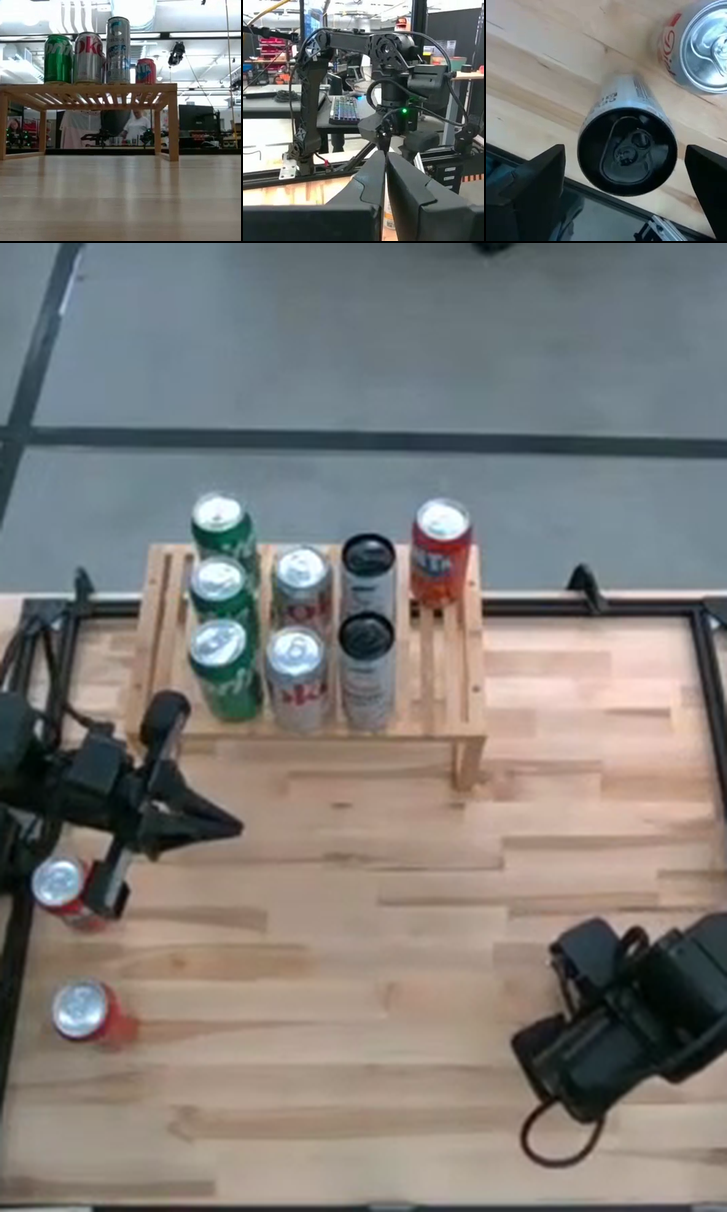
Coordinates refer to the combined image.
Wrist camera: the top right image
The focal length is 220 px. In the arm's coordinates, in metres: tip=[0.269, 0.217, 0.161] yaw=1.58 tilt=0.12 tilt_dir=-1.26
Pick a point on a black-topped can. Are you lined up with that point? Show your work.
Black-topped can: pixel (627, 140)
Going straight down, the gripper lands at: (631, 151)
Error right in the image ≈ -0.003 m
Error up in the image ≈ 0.006 m
Image right, in the arm's axes = (cos(yaw), sin(yaw)) = (cos(1.58), sin(1.58)) = (-0.009, 1.000)
Image up, in the arm's axes = (-sin(yaw), cos(yaw)) = (-1.000, -0.009)
Move = error right × image right + error up × image up = -0.003 × (-0.009, 1.000) + 0.006 × (-1.000, -0.009) = (-0.006, -0.003) m
Goal = tip + move = (0.269, 0.217) + (-0.006, -0.003) = (0.263, 0.214) m
Distance to move = √((-0.006)² + (-0.003)²) = 0.007 m
Lined up (within 0.02 m)? 0.007 < 0.02, so yes
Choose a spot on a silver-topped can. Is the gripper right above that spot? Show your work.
Silver-topped can: pixel (716, 44)
Going straight down, the gripper lands at: (631, 151)
Error right in the image ≈ 0.046 m
Error up in the image ≈ 0.051 m
Image right, in the arm's axes = (cos(yaw), sin(yaw)) = (cos(1.58), sin(1.58)) = (-0.009, 1.000)
Image up, in the arm's axes = (-sin(yaw), cos(yaw)) = (-1.000, -0.009)
Move = error right × image right + error up × image up = 0.046 × (-0.009, 1.000) + 0.051 × (-1.000, -0.009) = (-0.051, 0.046) m
Goal = tip + move = (0.269, 0.217) + (-0.051, 0.046) = (0.218, 0.263) m
Distance to move = √((-0.051)² + 0.046²) = 0.069 m
Lined up (within 0.02 m)? 0.069 ≥ 0.02, so no
